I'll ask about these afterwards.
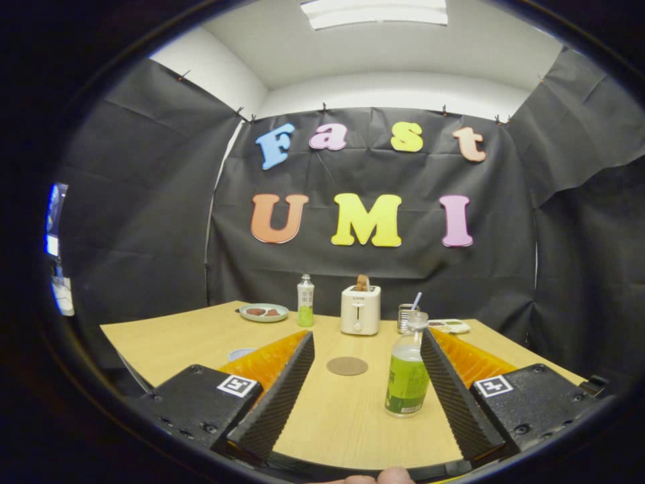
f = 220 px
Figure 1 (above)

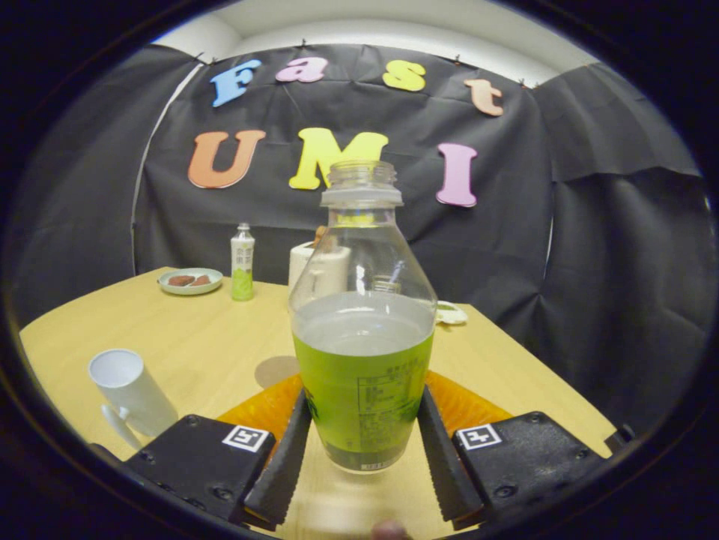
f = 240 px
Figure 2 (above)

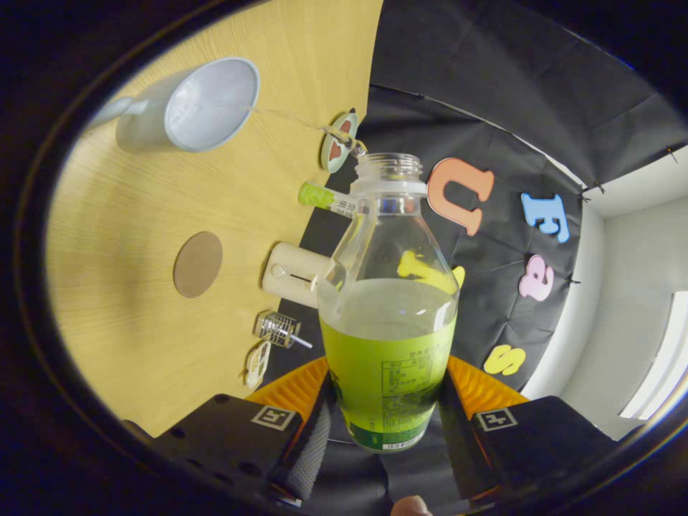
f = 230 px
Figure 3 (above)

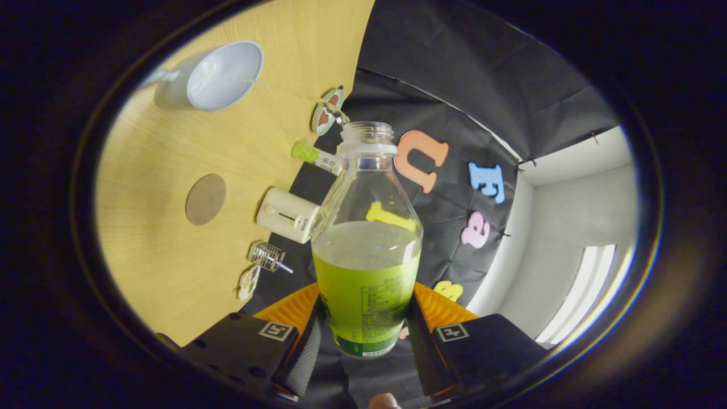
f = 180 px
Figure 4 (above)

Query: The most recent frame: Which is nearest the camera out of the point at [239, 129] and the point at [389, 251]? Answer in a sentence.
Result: The point at [389, 251] sits closer.
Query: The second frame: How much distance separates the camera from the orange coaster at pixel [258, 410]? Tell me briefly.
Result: Approximately 91 mm.
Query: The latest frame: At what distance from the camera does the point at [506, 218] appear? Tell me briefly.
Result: 1040 mm from the camera.
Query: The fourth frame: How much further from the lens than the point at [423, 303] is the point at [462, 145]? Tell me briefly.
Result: Just about 809 mm.
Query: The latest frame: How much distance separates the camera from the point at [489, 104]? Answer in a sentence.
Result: The point at [489, 104] sits about 709 mm away.
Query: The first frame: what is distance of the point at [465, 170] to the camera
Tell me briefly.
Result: 897 mm.
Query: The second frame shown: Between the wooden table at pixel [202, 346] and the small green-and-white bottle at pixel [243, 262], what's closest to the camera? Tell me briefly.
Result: The wooden table, by the look of it.
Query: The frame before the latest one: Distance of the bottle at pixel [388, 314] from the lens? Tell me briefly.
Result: Looks like 83 mm.
